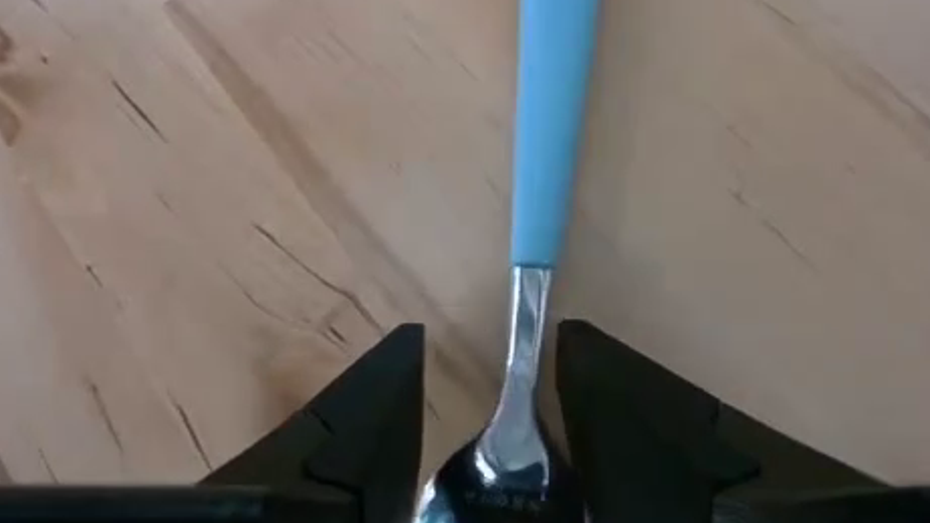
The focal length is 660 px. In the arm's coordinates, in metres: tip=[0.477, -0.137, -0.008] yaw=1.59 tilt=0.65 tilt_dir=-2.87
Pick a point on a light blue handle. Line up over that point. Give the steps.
Light blue handle: at (559, 53)
Spot straight below the gripper: (500, 354)
Gap right in the picture ≈ 0.013 m
Gap up in the picture ≈ 0.045 m
Picture right, in the arm's axes = (cos(yaw), sin(yaw)) = (cos(1.59), sin(1.59)) = (-0.019, 1.000)
Picture up, in the arm's axes = (-sin(yaw), cos(yaw)) = (-1.000, -0.019)
Move = gap right × picture right + gap up × picture up = 0.013 × (-0.019, 1.000) + 0.045 × (-1.000, -0.019) = (-0.045, 0.012) m
Target = tip + move = (0.477, -0.137) + (-0.045, 0.012) = (0.432, -0.125) m
Distance to move = √((-0.045)² + 0.012²) = 0.047 m
Lined up already (within 0.02 m)? 0.047 ≥ 0.02, so no
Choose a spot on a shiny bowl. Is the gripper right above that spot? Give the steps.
Shiny bowl: at (495, 515)
Spot straight below the gripper: (500, 354)
Gap right in the picture ≈ 0.000 m
Gap up in the picture ≈ -0.024 m
Picture right, in the arm's axes = (cos(yaw), sin(yaw)) = (cos(1.59), sin(1.59)) = (-0.019, 1.000)
Picture up, in the arm's axes = (-sin(yaw), cos(yaw)) = (-1.000, -0.019)
Move = gap right × picture right + gap up × picture up = 0.000 × (-0.019, 1.000) + (-0.024) × (-1.000, -0.019) = (0.024, 0.000) m
Target = tip + move = (0.477, -0.137) + (0.024, 0.000) = (0.501, -0.137) m
Distance to move = √(0.024² + 0.000²) = 0.024 m
Lined up (within 0.02 m)? 0.024 ≥ 0.02, so no
